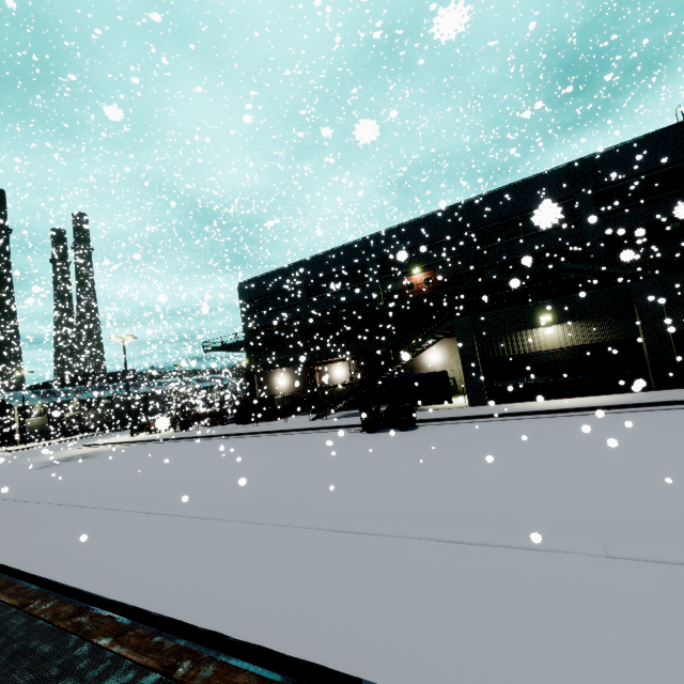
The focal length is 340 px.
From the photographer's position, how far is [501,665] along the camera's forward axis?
9.68 feet

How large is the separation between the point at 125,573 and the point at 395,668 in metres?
4.91

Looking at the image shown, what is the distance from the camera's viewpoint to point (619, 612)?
3.31 m

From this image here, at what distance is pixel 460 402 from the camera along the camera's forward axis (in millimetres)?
22641

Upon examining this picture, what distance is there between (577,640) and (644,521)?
11.4 ft

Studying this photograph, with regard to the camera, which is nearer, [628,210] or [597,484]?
[597,484]

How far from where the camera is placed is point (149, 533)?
727cm

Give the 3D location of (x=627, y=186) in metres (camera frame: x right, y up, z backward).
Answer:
(18.70, 10.17, -22.38)

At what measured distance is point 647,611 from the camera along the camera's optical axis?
10.7 feet

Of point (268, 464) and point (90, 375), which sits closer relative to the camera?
point (268, 464)

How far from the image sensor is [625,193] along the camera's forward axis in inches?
883

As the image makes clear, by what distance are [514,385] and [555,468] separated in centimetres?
1075

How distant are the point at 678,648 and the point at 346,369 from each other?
2933cm

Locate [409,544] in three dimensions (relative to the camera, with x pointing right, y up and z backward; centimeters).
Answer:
(103, -307, -519)

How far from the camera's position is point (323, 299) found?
1319 inches

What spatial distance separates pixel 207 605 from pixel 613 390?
18.7m

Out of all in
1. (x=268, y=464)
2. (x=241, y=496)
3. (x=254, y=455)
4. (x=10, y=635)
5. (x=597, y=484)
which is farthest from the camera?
(x=254, y=455)

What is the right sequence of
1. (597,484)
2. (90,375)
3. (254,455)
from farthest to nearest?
(90,375) → (254,455) → (597,484)

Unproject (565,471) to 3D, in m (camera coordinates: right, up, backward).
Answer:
(5.18, -3.00, -7.91)

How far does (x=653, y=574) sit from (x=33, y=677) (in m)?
5.61

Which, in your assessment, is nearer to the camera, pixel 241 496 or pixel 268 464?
pixel 241 496

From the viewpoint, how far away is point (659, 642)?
293cm

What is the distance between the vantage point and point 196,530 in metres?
7.04
